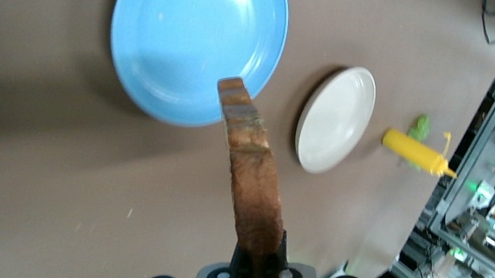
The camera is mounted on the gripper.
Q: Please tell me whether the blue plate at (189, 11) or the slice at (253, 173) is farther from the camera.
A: the blue plate
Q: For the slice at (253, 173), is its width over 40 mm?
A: no
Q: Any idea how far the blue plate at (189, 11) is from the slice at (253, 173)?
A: 26 cm
